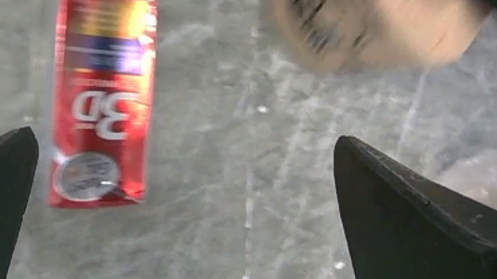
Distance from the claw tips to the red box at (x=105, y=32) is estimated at 0.161m.
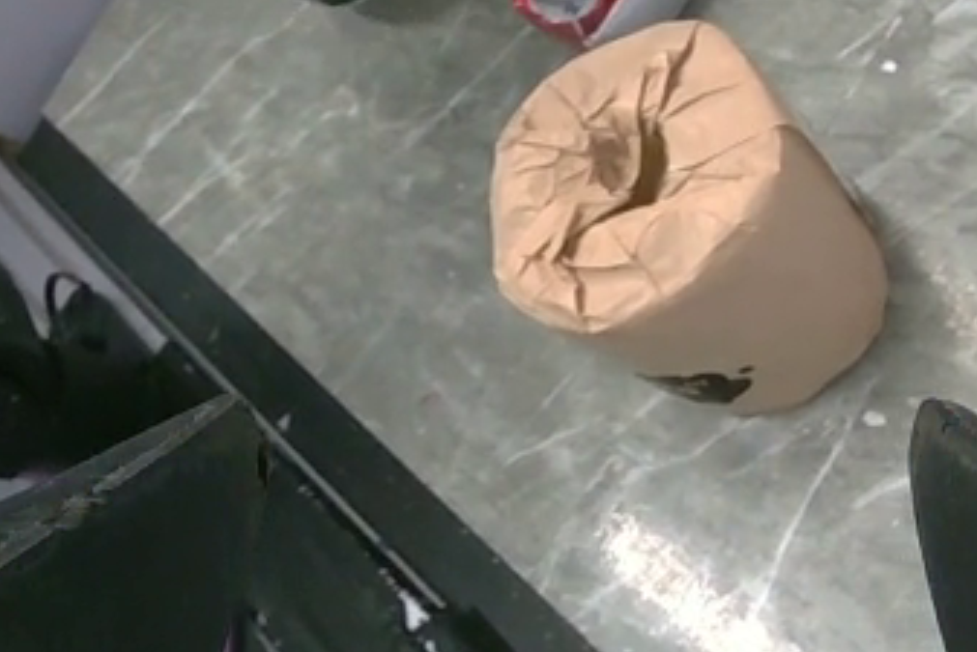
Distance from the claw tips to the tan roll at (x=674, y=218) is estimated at 0.196m.
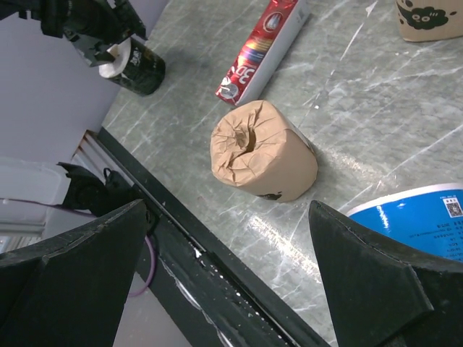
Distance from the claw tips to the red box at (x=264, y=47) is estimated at 0.373m.
